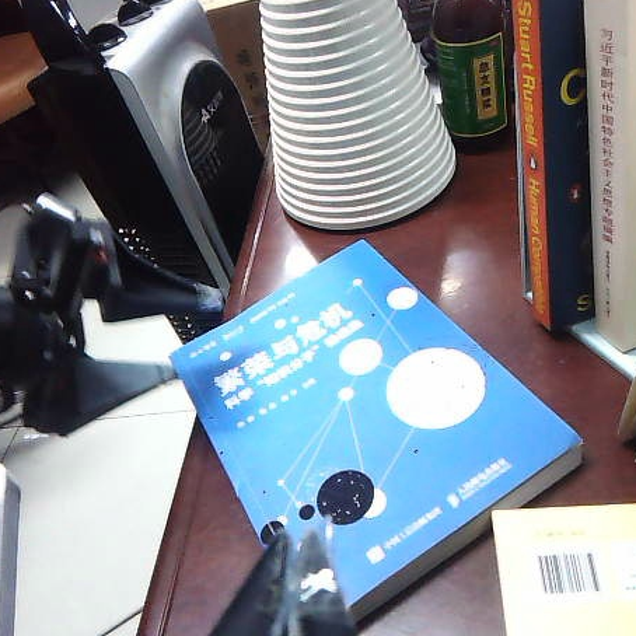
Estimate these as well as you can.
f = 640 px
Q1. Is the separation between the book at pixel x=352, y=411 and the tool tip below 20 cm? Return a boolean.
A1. false

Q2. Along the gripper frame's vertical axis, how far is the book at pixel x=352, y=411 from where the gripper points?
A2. down: 18.4 cm

